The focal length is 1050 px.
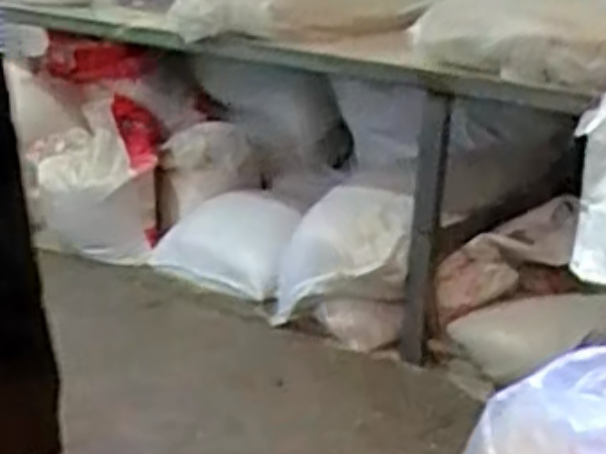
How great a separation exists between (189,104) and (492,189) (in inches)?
38.22

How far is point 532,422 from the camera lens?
0.942 meters

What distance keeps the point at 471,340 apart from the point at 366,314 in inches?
9.70

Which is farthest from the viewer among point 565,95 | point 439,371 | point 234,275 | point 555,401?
point 234,275

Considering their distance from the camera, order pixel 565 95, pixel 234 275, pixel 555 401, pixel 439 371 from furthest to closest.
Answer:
1. pixel 234 275
2. pixel 439 371
3. pixel 565 95
4. pixel 555 401

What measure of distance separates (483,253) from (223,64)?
0.819 metres

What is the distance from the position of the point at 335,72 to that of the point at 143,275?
2.619 feet

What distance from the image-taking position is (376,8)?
2667 millimetres

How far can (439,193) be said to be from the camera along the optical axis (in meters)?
2.261

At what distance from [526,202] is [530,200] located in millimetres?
15

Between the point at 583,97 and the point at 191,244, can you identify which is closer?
the point at 583,97

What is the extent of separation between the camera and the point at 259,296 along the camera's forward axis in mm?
2703

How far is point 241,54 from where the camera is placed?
2548mm

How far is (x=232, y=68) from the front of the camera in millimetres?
2657

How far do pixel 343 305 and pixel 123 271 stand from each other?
789 millimetres

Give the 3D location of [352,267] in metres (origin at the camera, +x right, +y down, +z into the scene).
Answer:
(0.111, 0.093, 2.370)

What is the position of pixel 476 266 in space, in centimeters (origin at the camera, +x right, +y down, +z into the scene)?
(39.4, 8.9, 236.1)

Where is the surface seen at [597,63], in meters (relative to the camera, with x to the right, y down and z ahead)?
(0.577, -0.321, 2.026)

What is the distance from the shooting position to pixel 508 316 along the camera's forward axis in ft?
7.621

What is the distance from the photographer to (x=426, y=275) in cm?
236.6

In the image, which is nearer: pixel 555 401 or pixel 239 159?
pixel 555 401

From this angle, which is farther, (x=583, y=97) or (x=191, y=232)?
(x=191, y=232)

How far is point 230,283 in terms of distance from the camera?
2.764m
